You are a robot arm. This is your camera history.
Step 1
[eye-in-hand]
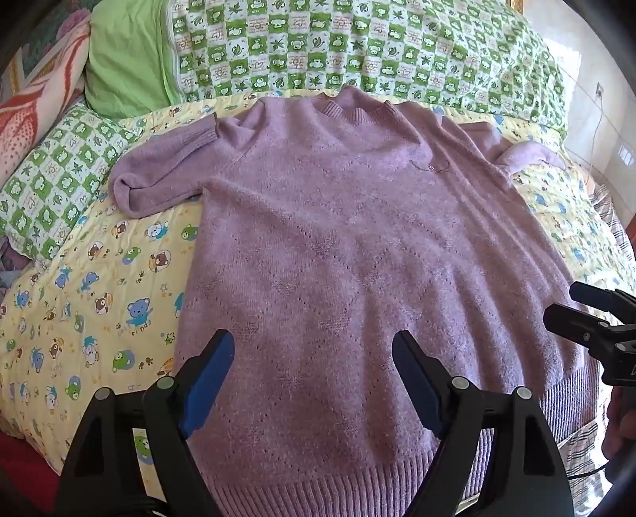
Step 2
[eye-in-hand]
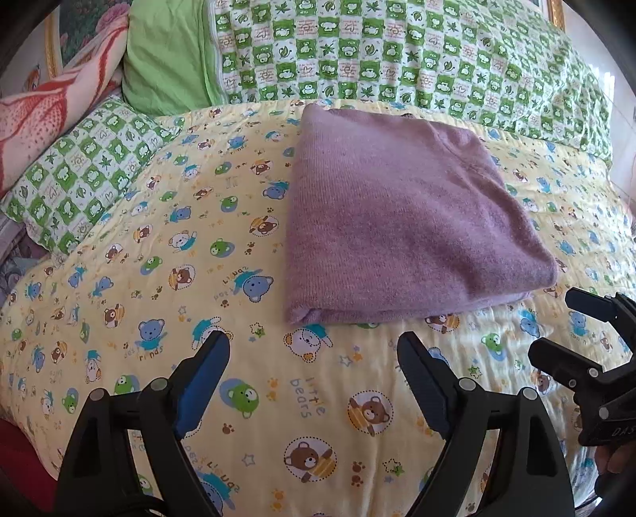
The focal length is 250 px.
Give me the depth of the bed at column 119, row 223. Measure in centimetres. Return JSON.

{"answer_cm": 28.2}

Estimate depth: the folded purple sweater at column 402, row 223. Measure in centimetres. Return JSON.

{"answer_cm": 16.4}

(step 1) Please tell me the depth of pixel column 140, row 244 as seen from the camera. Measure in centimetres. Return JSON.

{"answer_cm": 25.6}

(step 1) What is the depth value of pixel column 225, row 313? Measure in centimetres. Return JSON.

{"answer_cm": 20.7}

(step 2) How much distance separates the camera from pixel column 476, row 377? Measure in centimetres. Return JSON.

{"answer_cm": 14.1}

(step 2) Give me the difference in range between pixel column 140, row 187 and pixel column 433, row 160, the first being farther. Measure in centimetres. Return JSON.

{"answer_cm": 11.8}

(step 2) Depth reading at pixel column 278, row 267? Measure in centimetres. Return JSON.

{"answer_cm": 22.1}

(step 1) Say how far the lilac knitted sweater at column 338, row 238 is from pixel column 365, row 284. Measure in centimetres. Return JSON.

{"answer_cm": 6.0}

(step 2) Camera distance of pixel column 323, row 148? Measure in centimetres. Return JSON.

{"answer_cm": 21.3}

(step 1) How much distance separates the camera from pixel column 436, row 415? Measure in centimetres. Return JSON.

{"answer_cm": 6.2}

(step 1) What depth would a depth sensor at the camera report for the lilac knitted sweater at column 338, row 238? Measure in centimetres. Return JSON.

{"answer_cm": 25.7}

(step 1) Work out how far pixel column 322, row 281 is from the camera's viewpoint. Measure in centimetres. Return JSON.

{"answer_cm": 22.8}

